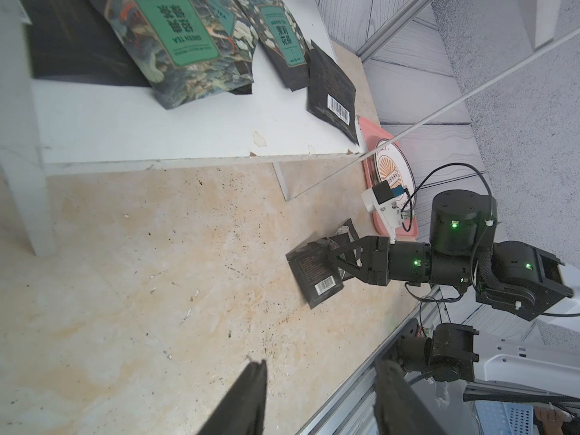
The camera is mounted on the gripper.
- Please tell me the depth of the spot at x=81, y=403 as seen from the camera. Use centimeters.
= 21.1
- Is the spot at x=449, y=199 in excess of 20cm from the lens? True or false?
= true
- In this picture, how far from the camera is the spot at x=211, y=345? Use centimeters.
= 28.0
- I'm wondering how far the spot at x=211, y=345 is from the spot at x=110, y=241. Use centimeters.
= 14.5
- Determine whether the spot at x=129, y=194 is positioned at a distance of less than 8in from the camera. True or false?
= false
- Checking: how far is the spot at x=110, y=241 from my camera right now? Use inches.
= 10.0
